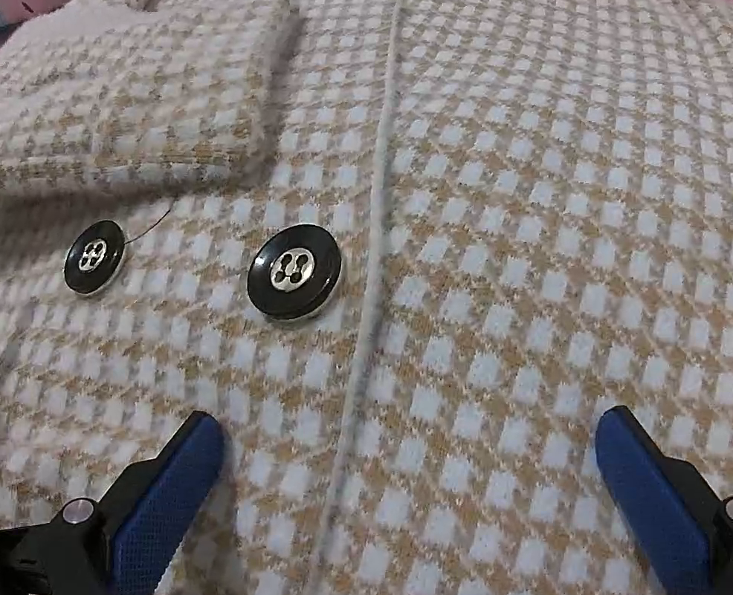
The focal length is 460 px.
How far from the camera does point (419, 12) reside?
0.601ft

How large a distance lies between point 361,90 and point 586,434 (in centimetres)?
13.3

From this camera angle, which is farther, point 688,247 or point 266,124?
point 266,124

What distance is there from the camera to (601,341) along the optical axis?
99 millimetres

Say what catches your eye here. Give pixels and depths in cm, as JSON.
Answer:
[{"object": "beige-and-white houndstooth coat", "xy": [560, 215], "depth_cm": 11.7}]

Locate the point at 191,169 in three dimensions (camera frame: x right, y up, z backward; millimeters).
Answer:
(-59, 42, -141)

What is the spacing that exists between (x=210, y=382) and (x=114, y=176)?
0.291 ft

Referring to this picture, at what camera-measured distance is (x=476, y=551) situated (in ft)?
0.274

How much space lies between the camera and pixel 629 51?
0.150 meters

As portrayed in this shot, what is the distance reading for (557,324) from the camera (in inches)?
4.04

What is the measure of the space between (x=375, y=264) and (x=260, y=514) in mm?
67

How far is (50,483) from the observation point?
3.97 inches

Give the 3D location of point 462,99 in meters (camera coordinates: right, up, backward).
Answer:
(0.032, 0.068, -0.144)

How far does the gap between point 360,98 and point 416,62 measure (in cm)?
3.1

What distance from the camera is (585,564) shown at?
7.8 cm

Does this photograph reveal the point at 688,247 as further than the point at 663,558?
Yes

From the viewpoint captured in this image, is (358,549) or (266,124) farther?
(266,124)

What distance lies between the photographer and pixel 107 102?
0.470 ft
